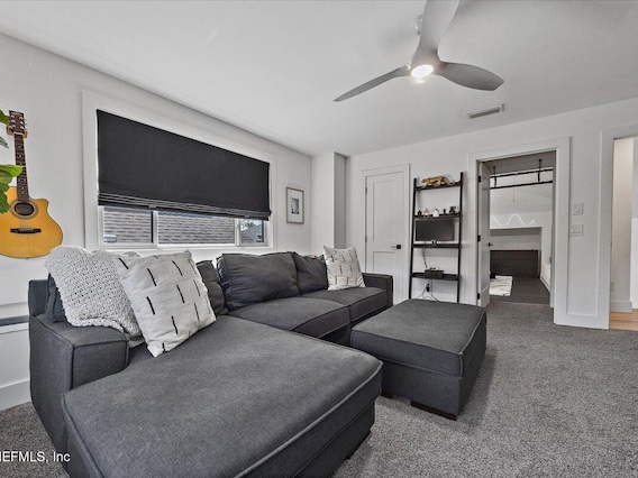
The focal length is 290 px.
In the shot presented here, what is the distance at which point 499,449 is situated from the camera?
138 centimetres

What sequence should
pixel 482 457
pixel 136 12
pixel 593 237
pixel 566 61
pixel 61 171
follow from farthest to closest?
1. pixel 593 237
2. pixel 566 61
3. pixel 61 171
4. pixel 136 12
5. pixel 482 457

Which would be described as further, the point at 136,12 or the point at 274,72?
the point at 274,72

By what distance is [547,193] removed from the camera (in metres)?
7.60

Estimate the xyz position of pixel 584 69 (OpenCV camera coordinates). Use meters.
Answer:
(2.21, -1.42, 2.54)

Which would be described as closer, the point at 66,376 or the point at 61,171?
the point at 66,376

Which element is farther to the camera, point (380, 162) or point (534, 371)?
point (380, 162)

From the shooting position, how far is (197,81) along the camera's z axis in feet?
8.12

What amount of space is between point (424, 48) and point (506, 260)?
8.10 meters

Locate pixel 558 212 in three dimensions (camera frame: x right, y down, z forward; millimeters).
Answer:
(2764, -306, 3497)

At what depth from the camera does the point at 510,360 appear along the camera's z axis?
239cm

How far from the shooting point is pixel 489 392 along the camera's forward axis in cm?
189

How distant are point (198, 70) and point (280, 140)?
175 centimetres

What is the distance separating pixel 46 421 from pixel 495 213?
380 inches

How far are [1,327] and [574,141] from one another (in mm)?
5425

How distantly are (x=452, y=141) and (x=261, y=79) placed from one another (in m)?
2.85

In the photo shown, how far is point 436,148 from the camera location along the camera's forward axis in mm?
4225

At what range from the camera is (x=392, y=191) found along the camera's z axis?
15.0 ft

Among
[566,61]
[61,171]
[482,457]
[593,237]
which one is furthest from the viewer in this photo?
[593,237]

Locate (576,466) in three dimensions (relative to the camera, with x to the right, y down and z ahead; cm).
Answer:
(109, 97, 129)

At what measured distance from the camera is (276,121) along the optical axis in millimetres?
3393

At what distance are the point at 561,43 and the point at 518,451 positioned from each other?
2.65 meters

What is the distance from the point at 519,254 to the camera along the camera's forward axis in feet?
26.6
